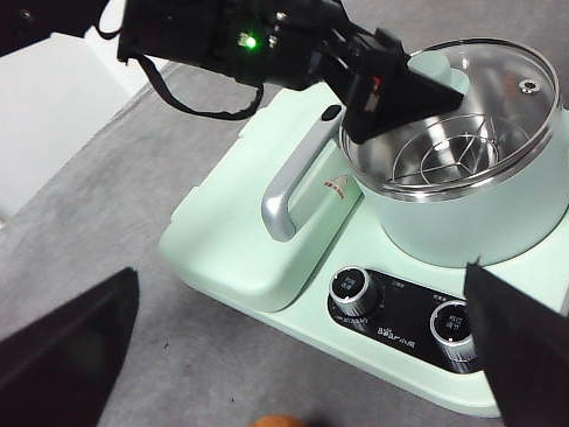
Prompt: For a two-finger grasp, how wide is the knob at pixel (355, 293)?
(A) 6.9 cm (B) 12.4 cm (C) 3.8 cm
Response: C

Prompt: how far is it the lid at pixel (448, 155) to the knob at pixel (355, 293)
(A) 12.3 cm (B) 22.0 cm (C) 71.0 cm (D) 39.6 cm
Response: A

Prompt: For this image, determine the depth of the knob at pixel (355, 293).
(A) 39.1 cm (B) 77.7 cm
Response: A

